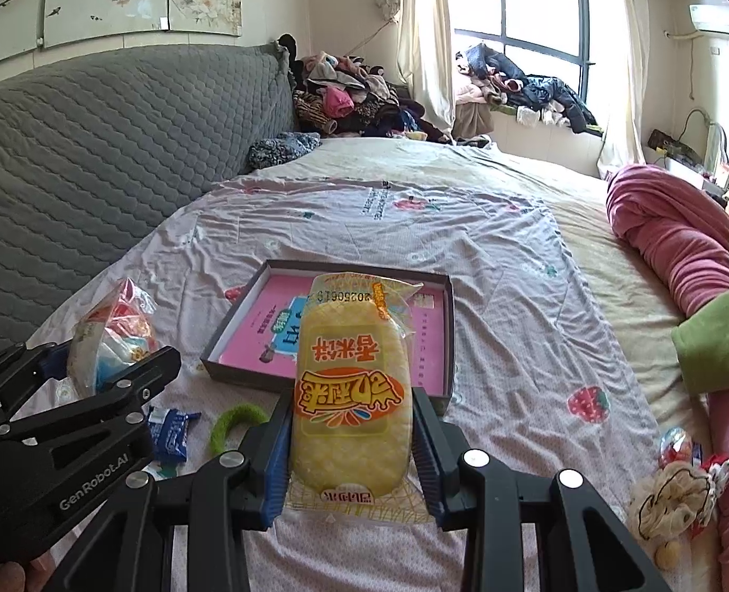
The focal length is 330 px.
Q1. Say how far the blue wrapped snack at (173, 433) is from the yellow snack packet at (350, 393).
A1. 29.0cm

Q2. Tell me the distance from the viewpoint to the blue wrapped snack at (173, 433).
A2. 27.7cm

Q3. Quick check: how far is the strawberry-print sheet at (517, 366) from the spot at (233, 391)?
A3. 34.9cm

